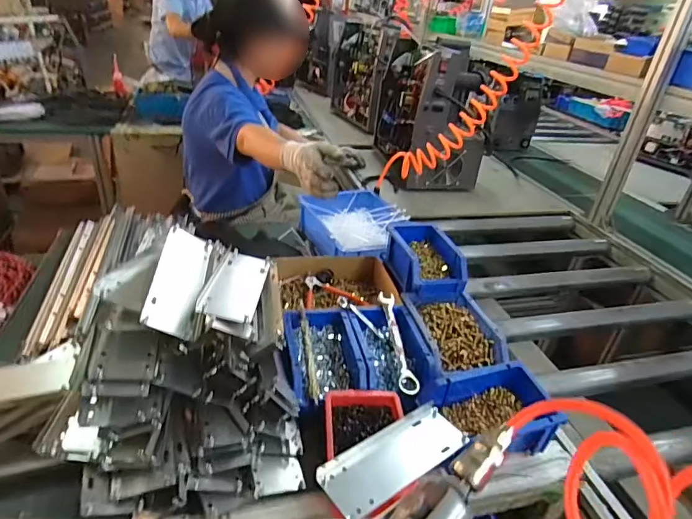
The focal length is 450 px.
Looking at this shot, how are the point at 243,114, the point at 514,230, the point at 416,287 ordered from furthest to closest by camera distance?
the point at 514,230 → the point at 243,114 → the point at 416,287

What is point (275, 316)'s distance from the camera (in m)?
0.525

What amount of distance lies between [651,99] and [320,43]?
1.972 m

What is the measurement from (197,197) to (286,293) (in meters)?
0.715

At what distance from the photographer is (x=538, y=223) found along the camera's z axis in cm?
144.1

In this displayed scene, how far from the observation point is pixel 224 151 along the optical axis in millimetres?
1168

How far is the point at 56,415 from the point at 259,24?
3.567 ft

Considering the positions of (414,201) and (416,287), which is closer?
(416,287)

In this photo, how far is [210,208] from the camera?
4.572ft

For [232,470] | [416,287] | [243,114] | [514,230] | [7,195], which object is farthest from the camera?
[7,195]

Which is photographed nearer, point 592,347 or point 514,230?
point 514,230

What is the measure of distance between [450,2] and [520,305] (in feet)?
5.580

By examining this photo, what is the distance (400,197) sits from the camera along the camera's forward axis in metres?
1.428

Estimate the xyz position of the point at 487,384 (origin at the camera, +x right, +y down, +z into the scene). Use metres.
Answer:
(0.199, 0.175, 0.626)

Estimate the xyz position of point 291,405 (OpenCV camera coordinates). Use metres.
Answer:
(-0.068, 0.181, 0.553)

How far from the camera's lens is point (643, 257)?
1232 mm

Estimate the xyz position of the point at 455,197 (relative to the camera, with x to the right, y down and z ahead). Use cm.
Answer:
(36.2, -20.7, 148.5)

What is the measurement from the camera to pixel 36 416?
52.2 centimetres

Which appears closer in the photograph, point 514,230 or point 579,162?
point 514,230

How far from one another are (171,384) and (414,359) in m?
0.344

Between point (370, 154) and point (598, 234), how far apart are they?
861 mm

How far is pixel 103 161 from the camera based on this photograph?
67.42 inches

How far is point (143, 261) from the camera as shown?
0.575m
